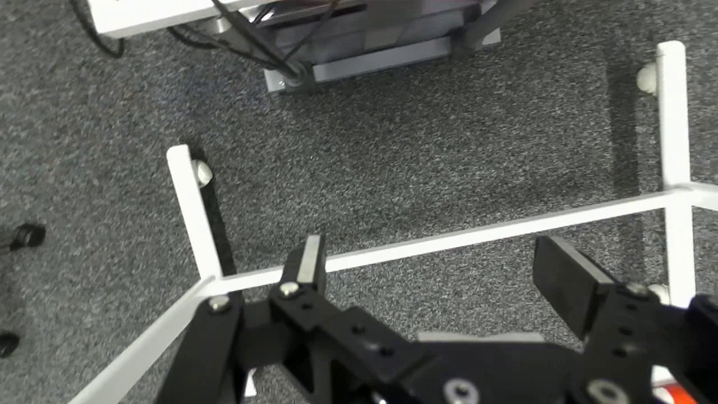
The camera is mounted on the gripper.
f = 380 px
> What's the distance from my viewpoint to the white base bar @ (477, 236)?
Approx. 98.7 cm
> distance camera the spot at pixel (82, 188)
Approx. 113.8 cm
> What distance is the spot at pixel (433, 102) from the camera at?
Approx. 107.5 cm
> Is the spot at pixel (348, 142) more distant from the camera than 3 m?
No
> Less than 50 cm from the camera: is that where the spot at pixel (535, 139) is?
No
